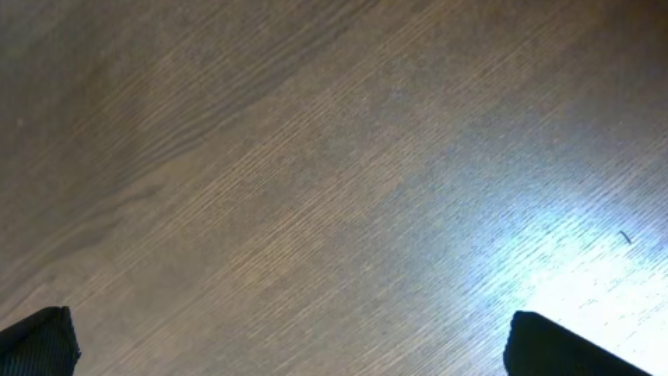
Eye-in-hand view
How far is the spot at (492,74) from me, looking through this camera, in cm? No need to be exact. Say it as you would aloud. thirty centimetres
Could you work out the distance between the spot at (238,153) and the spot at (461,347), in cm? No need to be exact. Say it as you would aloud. twenty centimetres
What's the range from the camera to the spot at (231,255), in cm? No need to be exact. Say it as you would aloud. thirty centimetres
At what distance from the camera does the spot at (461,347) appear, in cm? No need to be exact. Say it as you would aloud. thirty-one centimetres
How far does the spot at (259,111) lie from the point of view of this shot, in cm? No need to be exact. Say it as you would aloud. thirty centimetres
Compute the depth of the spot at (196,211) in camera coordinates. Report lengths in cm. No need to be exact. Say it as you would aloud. thirty centimetres
